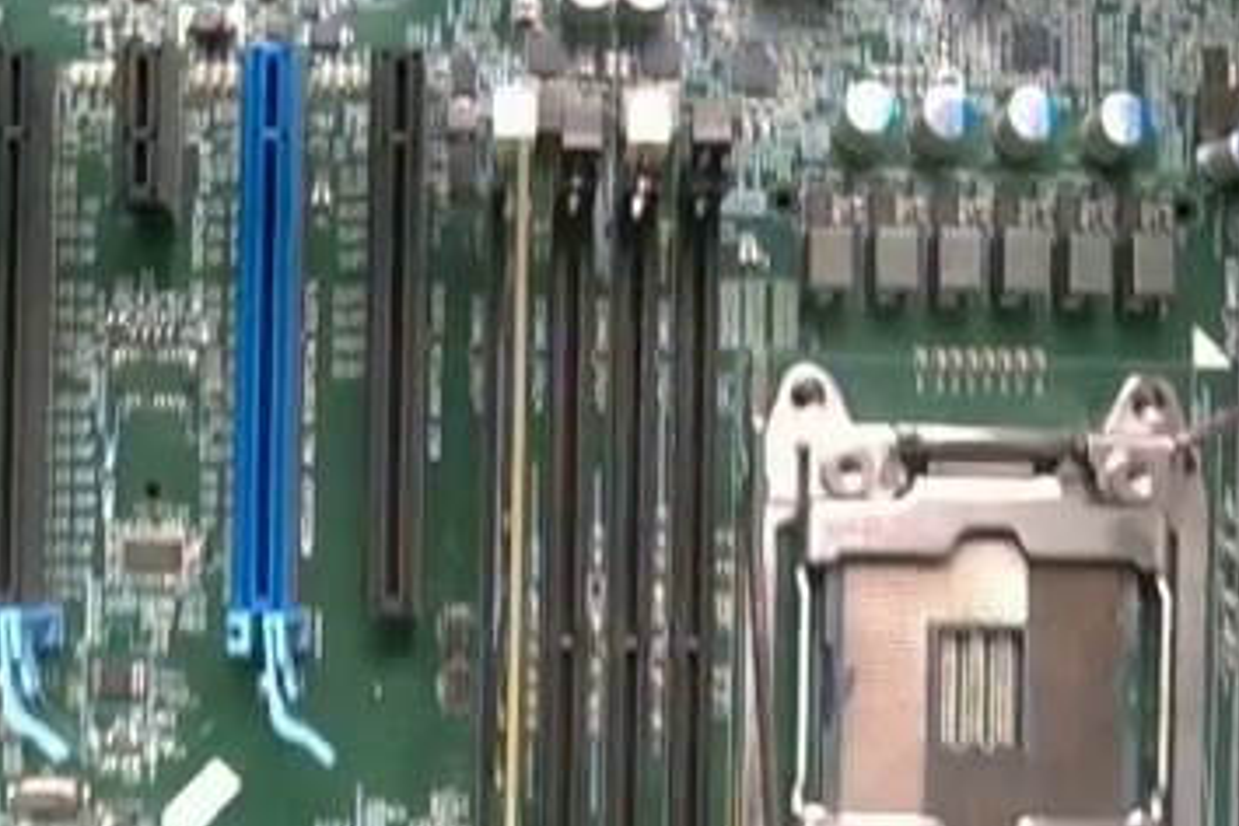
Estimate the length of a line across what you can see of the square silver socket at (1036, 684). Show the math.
Actual span ≈ 7.5 cm
Edge pixels: (746, 679), (1204, 688)
Apparent span = sqrt((1204 - 746)^2 + (688 - 679)^2) = 458 px
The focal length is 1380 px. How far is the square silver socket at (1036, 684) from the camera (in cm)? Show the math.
Depth = focal length * actual span / apparent span = 1380 * 7.5 / 458 = 22.6 cm
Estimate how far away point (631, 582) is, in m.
0.22
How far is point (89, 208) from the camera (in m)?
0.23
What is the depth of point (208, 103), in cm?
22.5
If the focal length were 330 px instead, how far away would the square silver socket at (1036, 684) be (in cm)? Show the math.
Depth = focal length * actual span / apparent span = 330 * 7.5 / 458 = 5.4 cm
